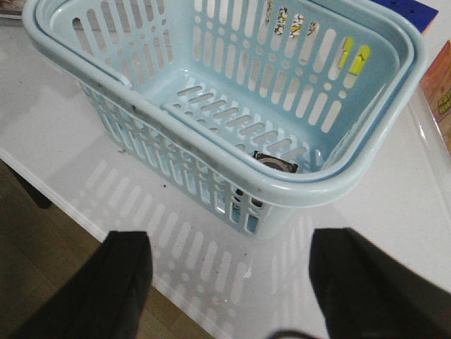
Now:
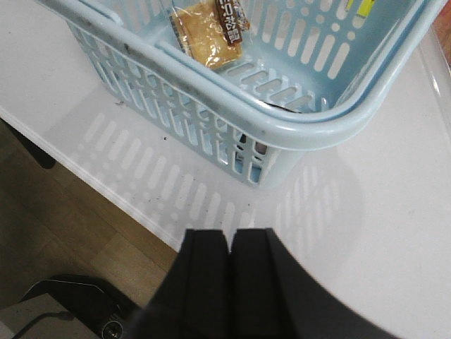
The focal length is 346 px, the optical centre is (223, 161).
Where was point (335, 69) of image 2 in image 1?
[328, 124]
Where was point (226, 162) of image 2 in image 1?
[223, 211]
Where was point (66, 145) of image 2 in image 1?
[67, 192]
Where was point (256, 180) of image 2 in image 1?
[253, 230]
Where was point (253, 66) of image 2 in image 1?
[250, 117]
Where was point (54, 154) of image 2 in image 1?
[55, 199]
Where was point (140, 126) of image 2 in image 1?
[141, 174]
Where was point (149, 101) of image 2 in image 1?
[150, 151]
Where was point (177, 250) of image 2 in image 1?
[173, 301]
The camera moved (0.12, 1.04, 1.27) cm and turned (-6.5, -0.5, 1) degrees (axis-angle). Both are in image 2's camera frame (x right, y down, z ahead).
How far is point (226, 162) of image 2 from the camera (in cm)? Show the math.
Match in image 1: (223, 211)
Lens distortion: small
With the camera's turn undone = (223, 211) rotated by (6.5, 0.5, -1) degrees = (227, 171)
Disparity in y = 171 - 162 = 9 px, too small to triangulate
Depth ≈ 36.7 cm
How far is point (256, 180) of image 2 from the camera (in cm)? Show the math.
Match in image 1: (253, 230)
Lens distortion: small
With the camera's turn undone = (253, 230) rotated by (6.5, 0.5, -1) degrees = (256, 189)
Disparity in y = 189 - 180 = 9 px, too small to triangulate
Depth ≈ 37.1 cm
